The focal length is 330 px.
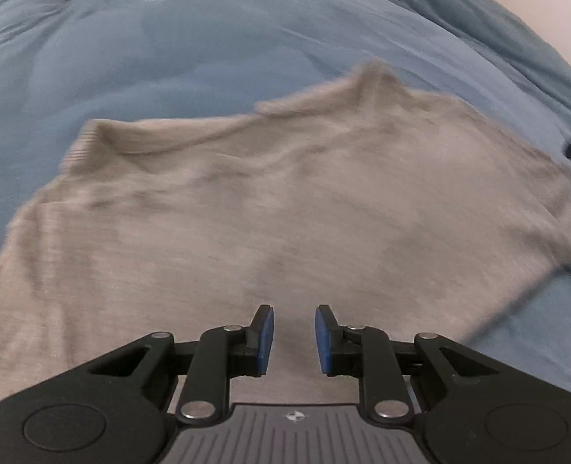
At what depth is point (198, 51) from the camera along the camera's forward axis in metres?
0.30

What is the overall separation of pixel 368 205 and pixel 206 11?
1.074 feet

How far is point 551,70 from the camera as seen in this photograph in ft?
1.73

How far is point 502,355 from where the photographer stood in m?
0.19

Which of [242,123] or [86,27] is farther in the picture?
[86,27]

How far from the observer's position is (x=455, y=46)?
369 mm

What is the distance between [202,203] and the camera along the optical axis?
0.20 meters

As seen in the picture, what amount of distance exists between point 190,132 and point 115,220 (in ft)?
0.26

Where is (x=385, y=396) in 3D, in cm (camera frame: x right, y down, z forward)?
(2.1, 3.5, 6.2)

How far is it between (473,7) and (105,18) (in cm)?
84.5

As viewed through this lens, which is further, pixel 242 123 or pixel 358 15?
pixel 358 15

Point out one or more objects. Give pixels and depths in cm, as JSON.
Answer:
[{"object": "grey knit shirt", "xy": [278, 203], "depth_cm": 20.7}, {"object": "blue bed cover", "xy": [207, 31], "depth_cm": 31.7}]

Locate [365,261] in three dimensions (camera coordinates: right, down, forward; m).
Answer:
(0.049, 0.018, 0.197)

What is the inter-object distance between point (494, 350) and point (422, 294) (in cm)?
7.7

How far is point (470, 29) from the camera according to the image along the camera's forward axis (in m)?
0.63

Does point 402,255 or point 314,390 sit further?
point 402,255

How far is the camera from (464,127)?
0.28 meters

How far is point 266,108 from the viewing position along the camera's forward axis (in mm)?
234
